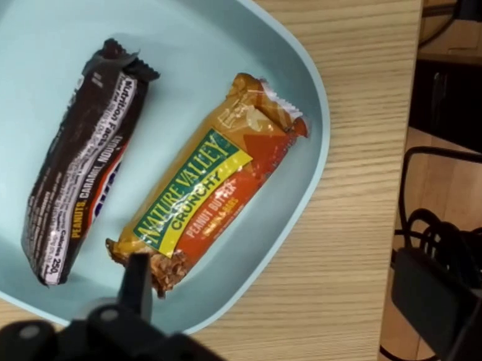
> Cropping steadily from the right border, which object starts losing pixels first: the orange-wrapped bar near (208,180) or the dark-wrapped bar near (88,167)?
the orange-wrapped bar
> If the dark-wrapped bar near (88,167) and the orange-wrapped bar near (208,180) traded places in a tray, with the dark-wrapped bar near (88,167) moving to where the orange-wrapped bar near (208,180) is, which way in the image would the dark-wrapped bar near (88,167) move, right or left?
right
